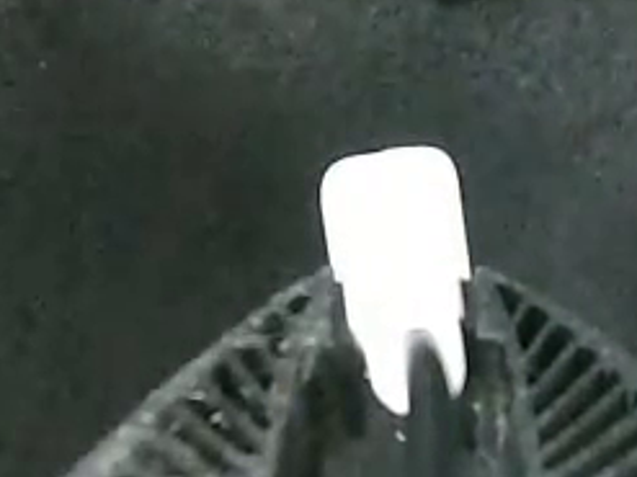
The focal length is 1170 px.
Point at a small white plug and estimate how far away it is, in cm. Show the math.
Position in the image: (398, 212)
Edges: (340, 290), (470, 268)
Span in pixels = √((470 - 340)² + (290 - 268)²) = 132 px
Physical span ≈ 1.5 cm
Distance = focal length · physical span / span in pixels = 1170 · 1.5 / 132 = 13.3 cm
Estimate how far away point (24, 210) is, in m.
0.199
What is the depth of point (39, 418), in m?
0.188
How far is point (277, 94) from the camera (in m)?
0.204
